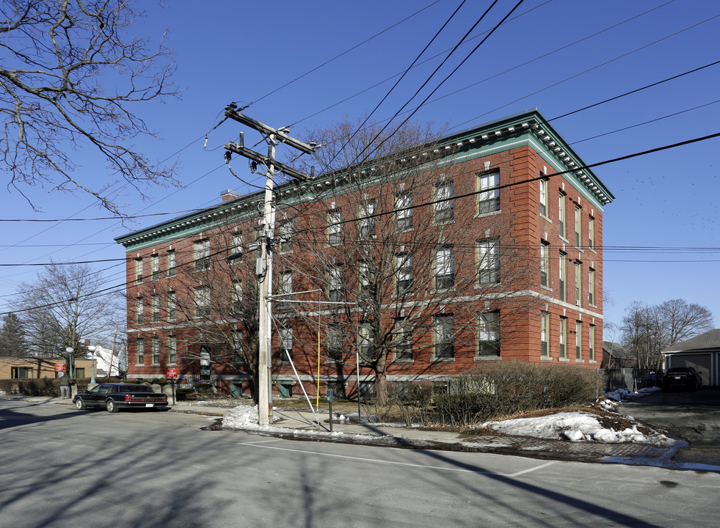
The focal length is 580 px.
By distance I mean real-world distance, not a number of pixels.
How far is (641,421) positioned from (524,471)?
1154cm

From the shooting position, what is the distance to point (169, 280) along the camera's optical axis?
4056cm

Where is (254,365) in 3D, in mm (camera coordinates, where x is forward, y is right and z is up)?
(31172, -5676, -5459)

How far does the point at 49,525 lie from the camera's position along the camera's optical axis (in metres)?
6.82

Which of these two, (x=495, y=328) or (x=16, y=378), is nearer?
(x=495, y=328)

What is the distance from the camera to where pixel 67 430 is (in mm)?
17750

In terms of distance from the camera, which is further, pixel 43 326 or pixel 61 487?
pixel 43 326

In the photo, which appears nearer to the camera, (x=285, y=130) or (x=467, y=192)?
(x=285, y=130)

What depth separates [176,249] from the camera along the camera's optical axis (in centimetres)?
4209

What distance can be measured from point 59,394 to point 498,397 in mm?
35274

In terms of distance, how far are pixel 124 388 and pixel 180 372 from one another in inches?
660

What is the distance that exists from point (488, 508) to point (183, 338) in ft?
98.3

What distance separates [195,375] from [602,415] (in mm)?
31822

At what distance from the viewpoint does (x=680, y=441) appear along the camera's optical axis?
1517cm

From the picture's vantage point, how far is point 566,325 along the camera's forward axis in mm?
31656

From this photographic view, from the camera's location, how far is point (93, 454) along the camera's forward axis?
12.5 metres

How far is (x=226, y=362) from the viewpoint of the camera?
3350 centimetres

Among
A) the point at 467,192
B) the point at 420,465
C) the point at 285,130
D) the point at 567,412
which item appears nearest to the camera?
the point at 420,465

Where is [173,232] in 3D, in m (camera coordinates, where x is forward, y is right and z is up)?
(43.81, -14.07, 2.35)

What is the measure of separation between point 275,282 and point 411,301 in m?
7.45

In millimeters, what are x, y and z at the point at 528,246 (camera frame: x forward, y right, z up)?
(26172, 7611, 811)

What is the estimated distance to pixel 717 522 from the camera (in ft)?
22.9

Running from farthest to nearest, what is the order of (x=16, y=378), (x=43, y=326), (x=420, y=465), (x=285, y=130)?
(x=16, y=378), (x=43, y=326), (x=285, y=130), (x=420, y=465)
